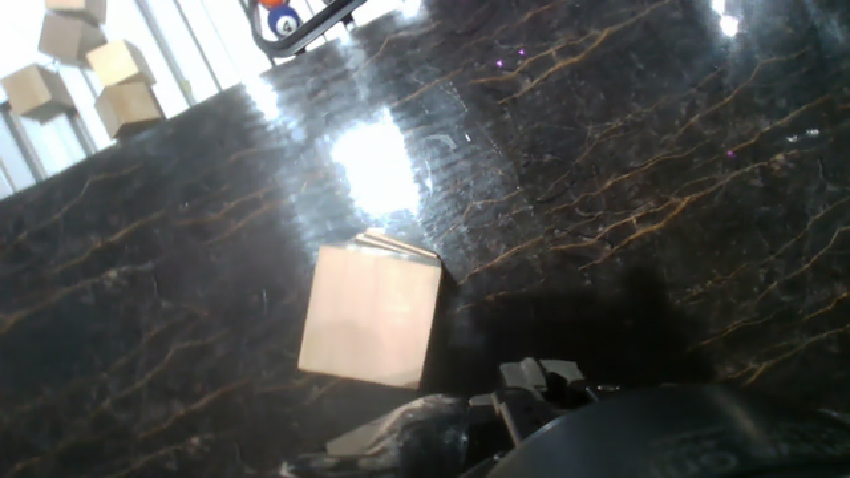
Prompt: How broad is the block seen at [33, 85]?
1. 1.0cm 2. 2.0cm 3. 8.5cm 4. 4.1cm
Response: 4. 4.1cm

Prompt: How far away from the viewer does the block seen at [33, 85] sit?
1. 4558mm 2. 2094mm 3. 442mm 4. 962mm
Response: 3. 442mm

